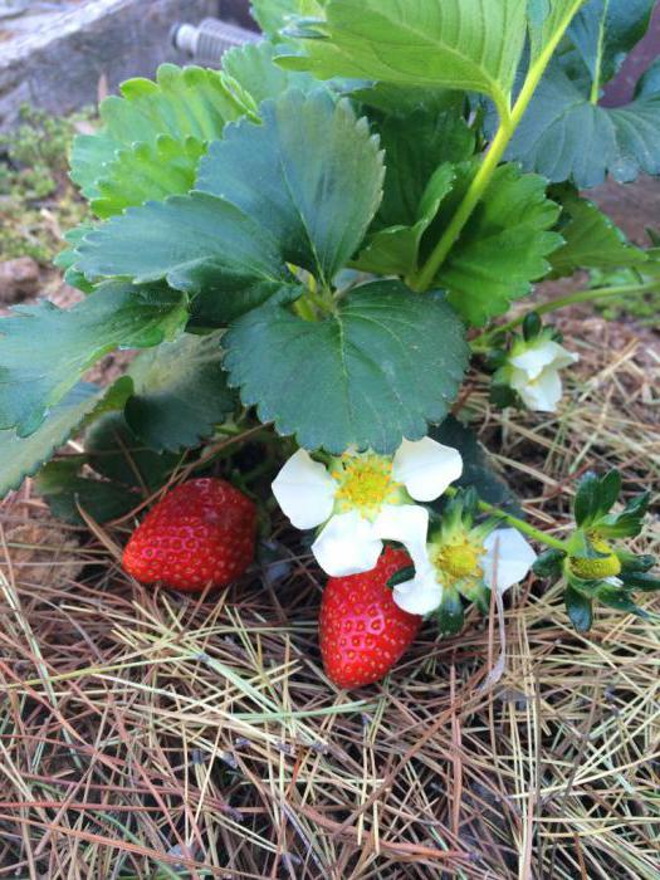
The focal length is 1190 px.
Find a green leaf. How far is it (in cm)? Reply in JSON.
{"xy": [351, 368], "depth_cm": 28.4}
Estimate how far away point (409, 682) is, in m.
0.316
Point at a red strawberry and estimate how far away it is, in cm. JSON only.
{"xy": [365, 624], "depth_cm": 30.3}
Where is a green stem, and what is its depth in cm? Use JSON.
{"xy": [563, 304], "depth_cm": 36.5}
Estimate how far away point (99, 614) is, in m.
0.328
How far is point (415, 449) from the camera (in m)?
0.299
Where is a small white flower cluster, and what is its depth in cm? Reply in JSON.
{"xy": [389, 516], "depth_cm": 29.4}
